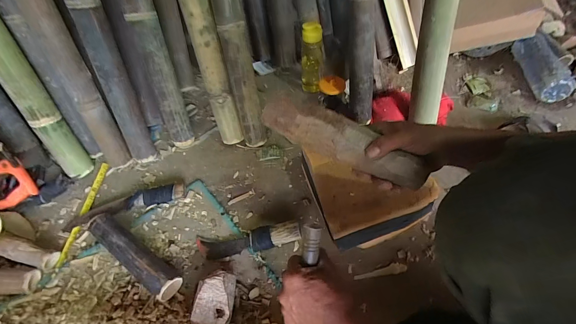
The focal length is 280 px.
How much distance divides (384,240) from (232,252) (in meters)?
0.330

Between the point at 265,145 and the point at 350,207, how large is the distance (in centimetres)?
32.3

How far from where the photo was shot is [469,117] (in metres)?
0.789

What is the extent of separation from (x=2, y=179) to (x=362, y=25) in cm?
94.5

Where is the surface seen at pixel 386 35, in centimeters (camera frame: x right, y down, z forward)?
(32.6, -41.8, 92.4)

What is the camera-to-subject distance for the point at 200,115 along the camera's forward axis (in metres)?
0.904

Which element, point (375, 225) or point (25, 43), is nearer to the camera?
point (375, 225)

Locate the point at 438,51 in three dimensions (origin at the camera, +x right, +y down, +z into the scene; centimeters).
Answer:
(34.9, -25.6, 65.1)

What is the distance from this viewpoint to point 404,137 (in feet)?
1.231

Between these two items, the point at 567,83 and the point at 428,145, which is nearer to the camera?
the point at 428,145

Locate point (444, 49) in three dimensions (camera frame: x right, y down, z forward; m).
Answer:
(0.361, -0.259, 0.646)

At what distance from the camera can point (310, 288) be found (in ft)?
1.212

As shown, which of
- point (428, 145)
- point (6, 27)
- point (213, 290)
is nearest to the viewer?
point (428, 145)

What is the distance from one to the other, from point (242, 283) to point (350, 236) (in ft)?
0.800

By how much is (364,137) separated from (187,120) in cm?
57.3

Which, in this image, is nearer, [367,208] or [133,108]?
[367,208]

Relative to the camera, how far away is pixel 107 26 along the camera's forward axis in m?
0.618

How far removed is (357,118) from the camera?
781mm

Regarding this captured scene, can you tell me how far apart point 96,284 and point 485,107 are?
1086 millimetres

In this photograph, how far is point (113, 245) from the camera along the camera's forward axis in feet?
1.962

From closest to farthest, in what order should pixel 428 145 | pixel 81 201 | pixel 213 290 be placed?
pixel 428 145
pixel 213 290
pixel 81 201

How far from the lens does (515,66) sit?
35.92 inches

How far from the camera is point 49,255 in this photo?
611 millimetres
